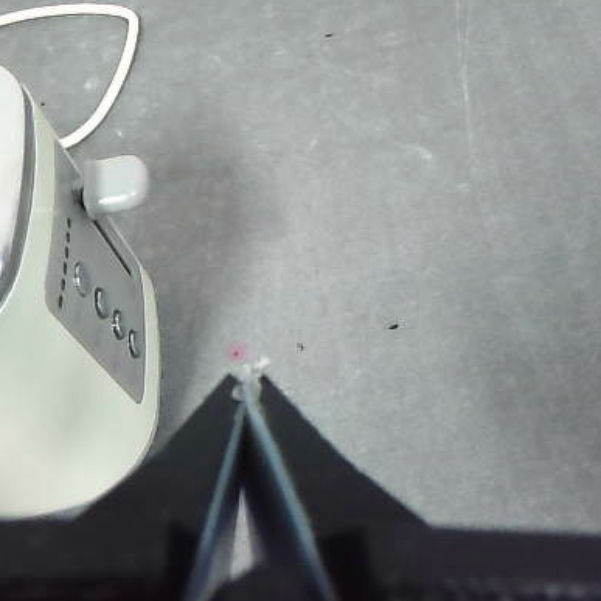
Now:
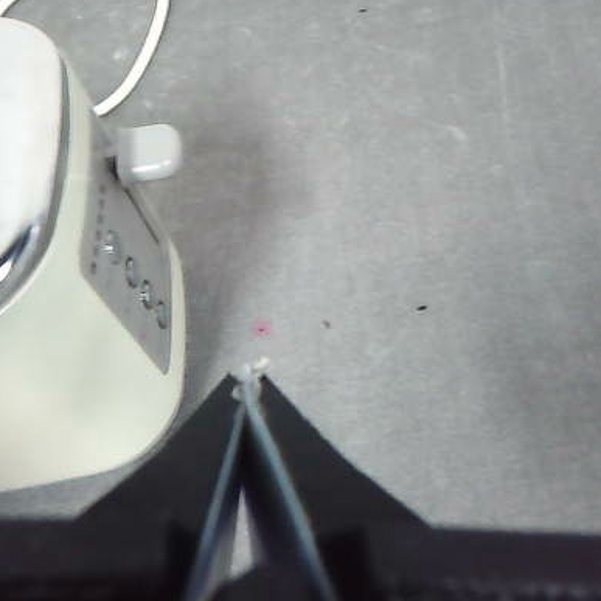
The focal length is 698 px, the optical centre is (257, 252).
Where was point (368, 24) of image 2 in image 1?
[335, 48]
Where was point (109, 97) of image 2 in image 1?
[81, 126]
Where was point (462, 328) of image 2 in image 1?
[433, 345]
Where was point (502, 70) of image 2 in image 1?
[465, 90]
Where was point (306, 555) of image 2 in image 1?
on the gripper
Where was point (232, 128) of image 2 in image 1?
[203, 154]
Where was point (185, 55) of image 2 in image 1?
[156, 83]
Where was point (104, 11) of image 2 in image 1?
[75, 42]
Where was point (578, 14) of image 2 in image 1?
[537, 34]
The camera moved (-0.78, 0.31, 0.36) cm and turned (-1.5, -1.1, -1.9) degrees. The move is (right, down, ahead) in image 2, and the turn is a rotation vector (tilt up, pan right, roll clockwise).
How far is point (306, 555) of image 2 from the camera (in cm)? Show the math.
Match in image 1: it moves with the camera, so can't triangulate
Estimated depth ~ 7.8 cm
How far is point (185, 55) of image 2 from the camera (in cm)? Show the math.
Match in image 1: (156, 83)
Lens distortion: small
With the camera's turn undone = (156, 83) rotated by (1.5, 1.1, 1.9) degrees = (175, 61)
Disparity in x = 175 - 185 = -10 px
Pixels from centre = 175 - 257 = -82 px
Depth = (focal length * move right - pixels from centre * move ahead) / disparity = (698 * (-0.78) - (-82) * 0.36) / (-10) = (-544.44 - (-29.52)) / (-10) = -514.92 / (-10) = 51.5 cm
